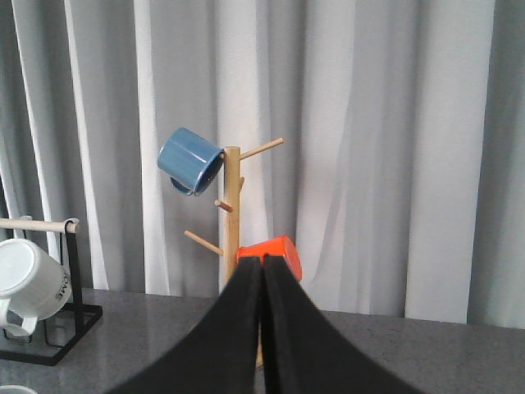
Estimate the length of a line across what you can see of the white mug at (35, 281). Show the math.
Real size ≈ 11.4 cm
Endpoints: (35, 244), (35, 326)
Size in pixels = 326 - 244 = 82 px
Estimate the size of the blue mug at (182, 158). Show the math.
Real size ≈ 8.3 cm
Endpoints: (161, 147), (214, 177)
Size in pixels = √((214 - 161)² + (177 - 147)²) = 61 px
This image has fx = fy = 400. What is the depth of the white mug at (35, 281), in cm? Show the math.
Distance = focal length · real size / size in pixels = 400 · 11.4 / 82 = 55.6 cm
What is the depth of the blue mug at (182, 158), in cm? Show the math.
Distance = focal length · real size / size in pixels = 400 · 8.3 / 61 = 54.4 cm
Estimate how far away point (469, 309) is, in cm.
66.7
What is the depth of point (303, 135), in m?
0.637
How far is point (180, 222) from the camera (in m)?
0.726
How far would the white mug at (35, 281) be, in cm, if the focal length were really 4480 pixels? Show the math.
Distance = focal length · real size / size in pixels = 4480 · 11.4 / 82 = 622.8 cm
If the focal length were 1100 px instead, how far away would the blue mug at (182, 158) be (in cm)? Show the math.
Distance = focal length · real size / size in pixels = 1100 · 8.3 / 61 = 149.7 cm
